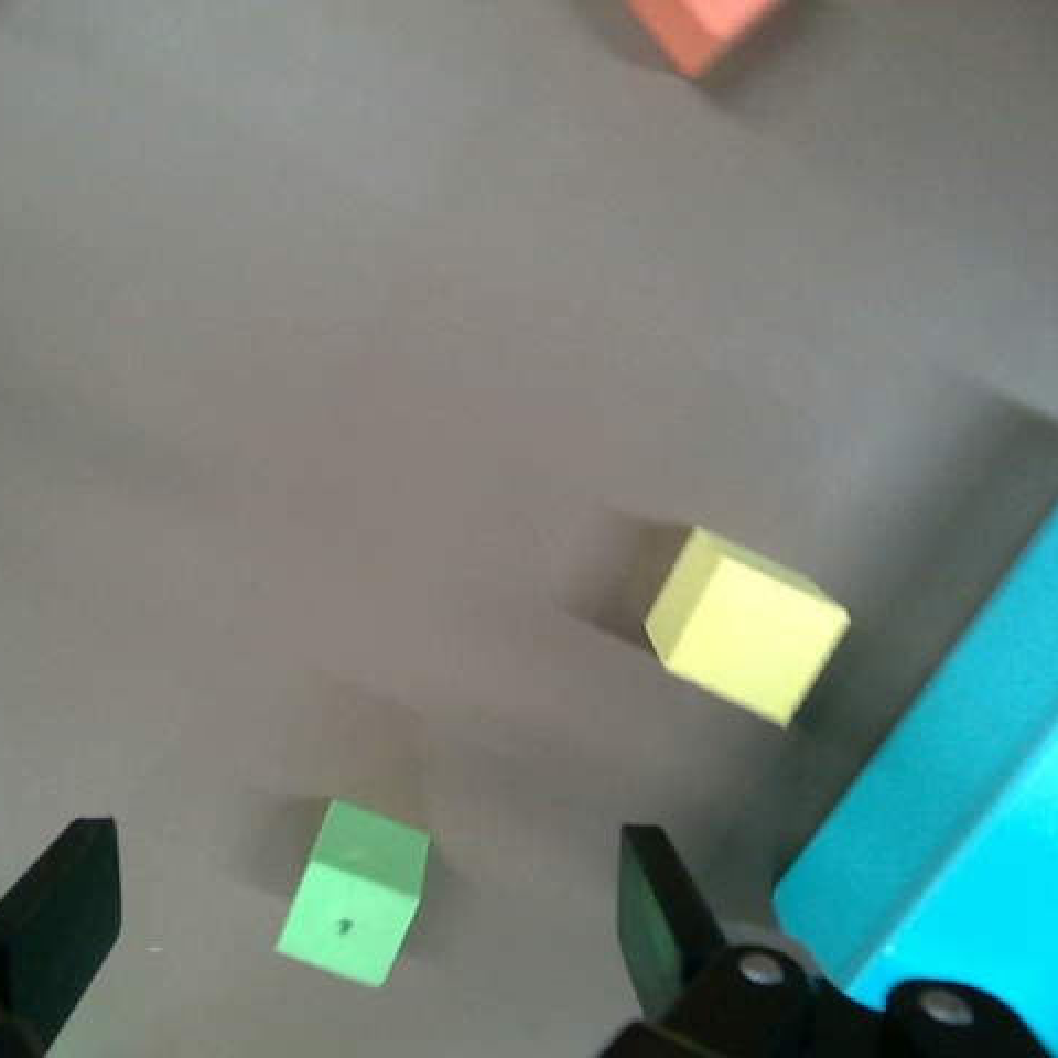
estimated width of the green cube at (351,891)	6.1 centimetres.
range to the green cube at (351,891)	43.6 centimetres.
